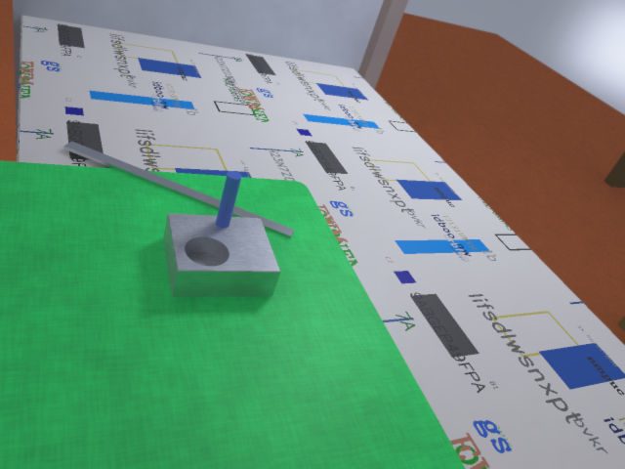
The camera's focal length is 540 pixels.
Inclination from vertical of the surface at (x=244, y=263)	90 degrees
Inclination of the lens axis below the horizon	34 degrees
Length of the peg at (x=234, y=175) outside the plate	2 inches
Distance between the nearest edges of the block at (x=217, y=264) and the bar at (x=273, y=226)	1 inch
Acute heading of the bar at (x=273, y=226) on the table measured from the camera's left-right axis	14 degrees
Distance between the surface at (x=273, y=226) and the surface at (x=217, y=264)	4 inches
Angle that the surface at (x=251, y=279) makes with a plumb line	0 degrees
